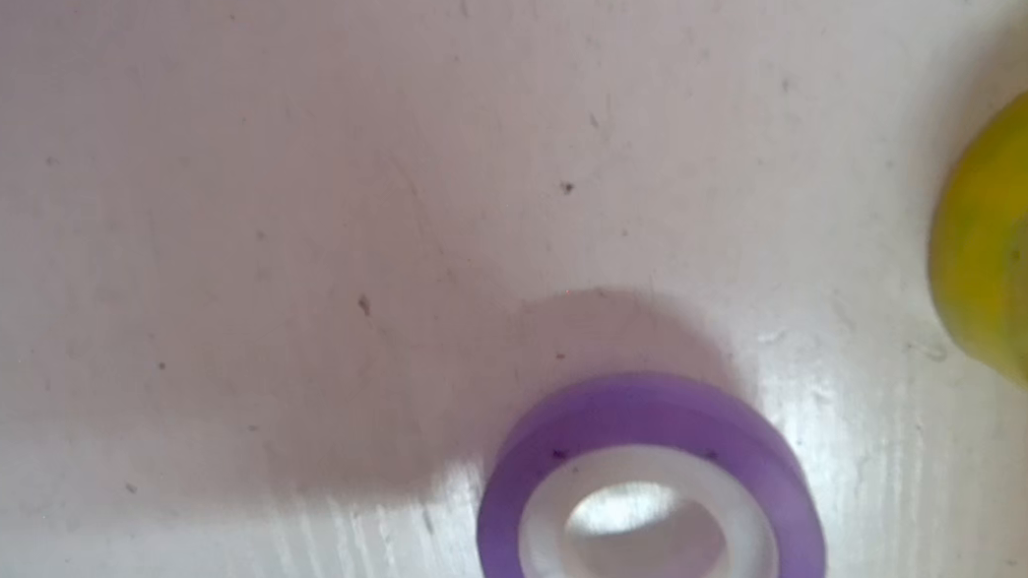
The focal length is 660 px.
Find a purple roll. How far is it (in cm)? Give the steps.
Pixel: (632, 432)
Edge pixels: (480, 560), (808, 494)
Size in the image = √((808 − 480)² + (560 − 494)²) = 335 px
Actual size ≈ 5.3 cm
Distance from the camera = focal length × actual size / size in the image = 660 × 5.3 / 335 = 10.4 cm
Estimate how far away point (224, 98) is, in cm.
9.4
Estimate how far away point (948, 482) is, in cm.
11.6
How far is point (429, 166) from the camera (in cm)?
9.8
